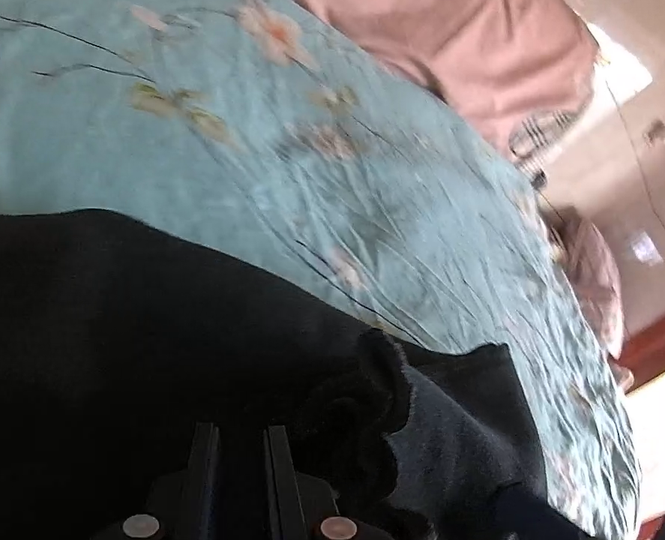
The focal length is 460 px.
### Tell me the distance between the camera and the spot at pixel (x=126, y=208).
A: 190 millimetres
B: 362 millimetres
A

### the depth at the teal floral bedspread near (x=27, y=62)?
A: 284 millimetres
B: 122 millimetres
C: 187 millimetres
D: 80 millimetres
C

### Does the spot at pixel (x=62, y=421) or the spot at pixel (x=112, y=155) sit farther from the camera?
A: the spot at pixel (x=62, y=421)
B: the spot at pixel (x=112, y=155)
B

